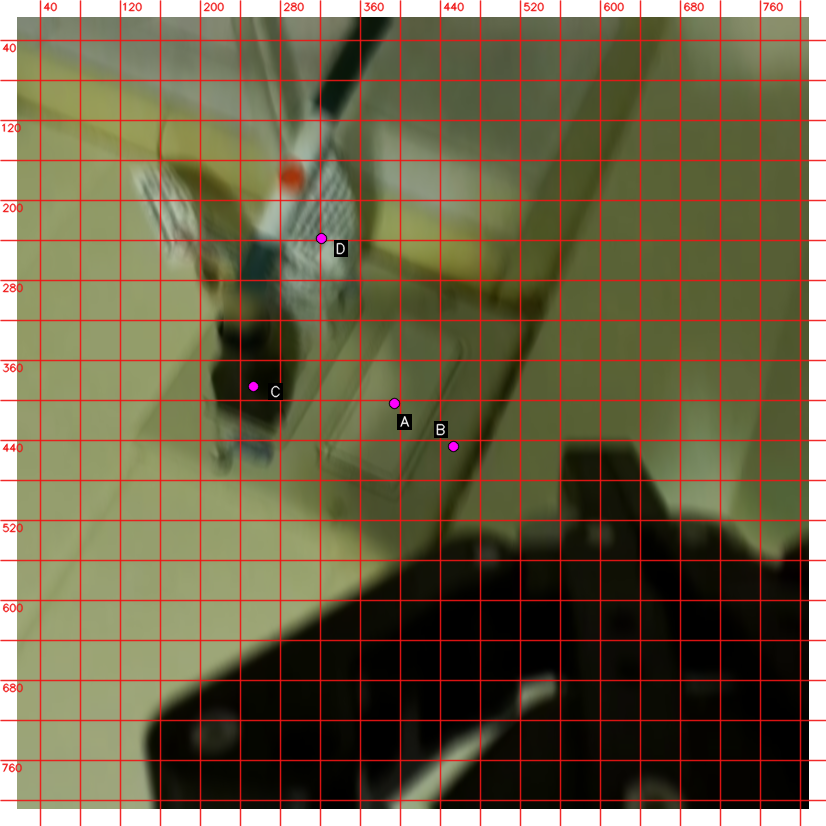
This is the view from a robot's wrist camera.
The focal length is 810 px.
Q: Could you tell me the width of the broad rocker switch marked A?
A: 3.2 centimeters
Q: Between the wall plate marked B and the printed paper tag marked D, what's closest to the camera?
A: The printed paper tag
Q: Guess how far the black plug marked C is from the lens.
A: 26.8 centimeters
